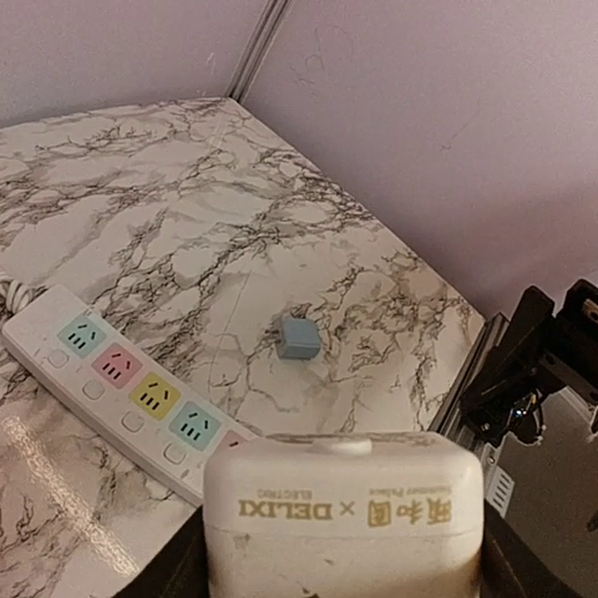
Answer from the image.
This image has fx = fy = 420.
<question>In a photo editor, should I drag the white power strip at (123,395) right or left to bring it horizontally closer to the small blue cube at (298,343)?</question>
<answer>right</answer>
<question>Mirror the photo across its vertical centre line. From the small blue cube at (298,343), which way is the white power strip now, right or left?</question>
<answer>right</answer>
